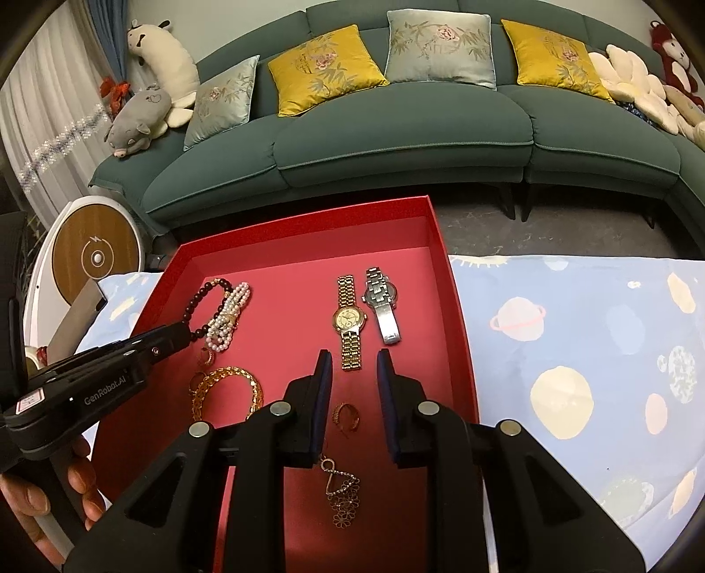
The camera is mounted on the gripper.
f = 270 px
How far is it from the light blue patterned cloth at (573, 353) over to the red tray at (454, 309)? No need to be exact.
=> 0.10m
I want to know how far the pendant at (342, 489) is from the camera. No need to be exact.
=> 0.11m
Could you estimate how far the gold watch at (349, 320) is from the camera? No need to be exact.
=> 0.18m
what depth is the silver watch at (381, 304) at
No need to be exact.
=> 0.17m
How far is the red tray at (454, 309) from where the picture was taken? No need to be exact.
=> 0.13m
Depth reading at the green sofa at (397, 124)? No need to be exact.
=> 0.57m
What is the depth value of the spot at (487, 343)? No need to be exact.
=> 0.15m
